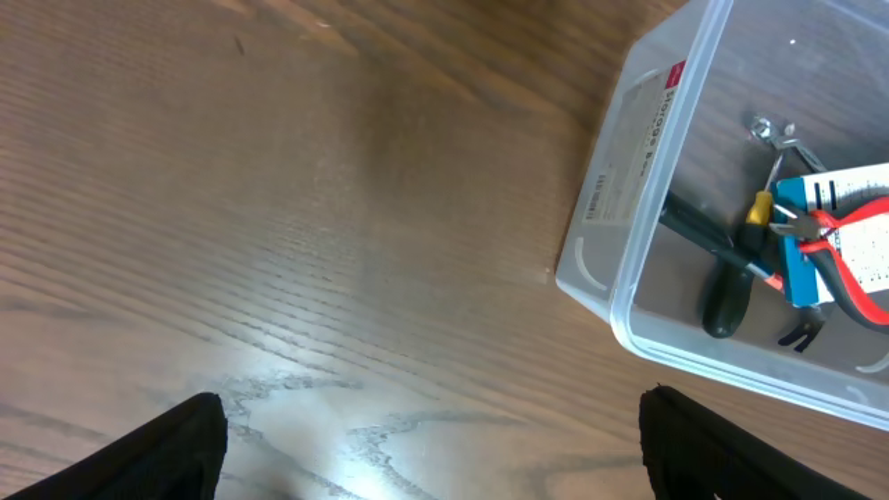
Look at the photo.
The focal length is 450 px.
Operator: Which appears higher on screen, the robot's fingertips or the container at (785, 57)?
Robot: the container at (785, 57)
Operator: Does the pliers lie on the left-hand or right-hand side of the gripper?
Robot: right
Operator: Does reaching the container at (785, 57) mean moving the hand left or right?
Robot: right
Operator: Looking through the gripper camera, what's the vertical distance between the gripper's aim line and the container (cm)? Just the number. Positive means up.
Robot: 5.7
